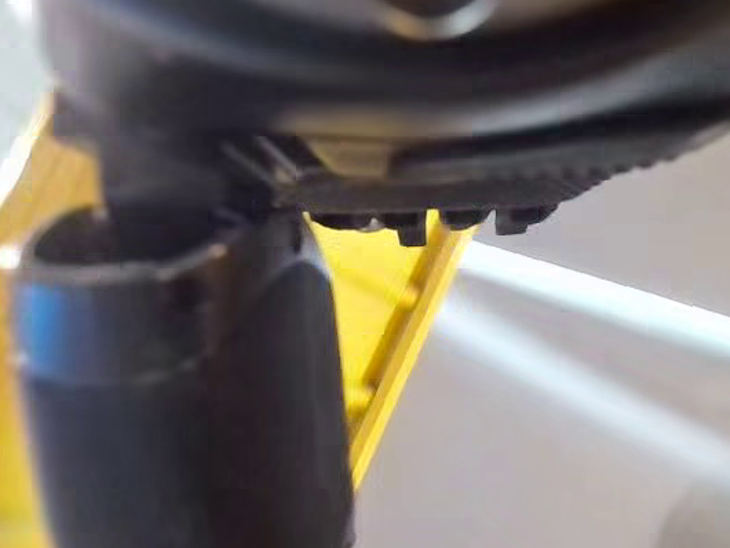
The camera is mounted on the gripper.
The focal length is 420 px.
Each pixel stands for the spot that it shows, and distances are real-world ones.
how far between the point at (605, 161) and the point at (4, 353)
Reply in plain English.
In the real scene, the point at (605, 161) and the point at (4, 353) are separated by 131 millimeters, point to point.
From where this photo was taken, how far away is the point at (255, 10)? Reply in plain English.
The range from the camera to the point at (255, 10) is 46 millimeters.
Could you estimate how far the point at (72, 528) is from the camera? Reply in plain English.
The point at (72, 528) appears at a camera distance of 49 millimeters.
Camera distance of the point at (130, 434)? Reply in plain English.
The camera sees the point at (130, 434) at a depth of 47 millimeters.
